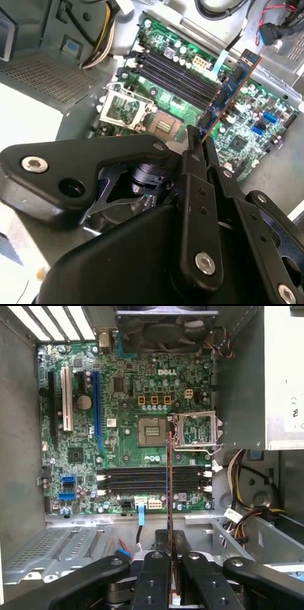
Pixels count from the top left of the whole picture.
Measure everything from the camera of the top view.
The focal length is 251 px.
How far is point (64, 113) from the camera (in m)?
0.219
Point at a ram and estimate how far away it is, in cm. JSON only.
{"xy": [228, 95], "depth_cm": 15.7}
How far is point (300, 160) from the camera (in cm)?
31.4
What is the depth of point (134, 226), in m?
0.071
